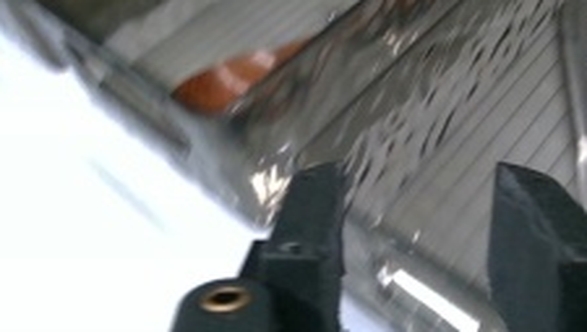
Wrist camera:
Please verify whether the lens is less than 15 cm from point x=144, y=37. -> no
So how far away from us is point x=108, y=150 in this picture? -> 31 cm
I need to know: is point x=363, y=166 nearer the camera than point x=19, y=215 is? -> yes
